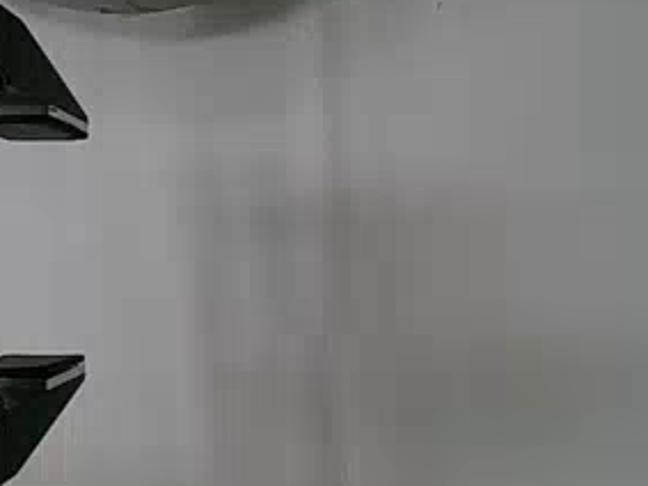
Tell me the distance from the viewpoint to pixel <278, 81>. I need it in centimeters. Leave out the unit.
25.6
Tell me the distance from the viewpoint to pixel <346, 17>. I need it in centimeters. Leave out the unit.
26.0
Tell me the distance from the viewpoint to pixel <564, 40>. I need it in centimeters. Leave out the unit.
26.6
Tell me the distance from the viewpoint to pixel <342, 138>. I need it in centimeters. Leave out the unit.
25.8
Tell me the distance from the viewpoint to pixel <248, 317>. I need it in centimeters. Leave out the unit.
25.3
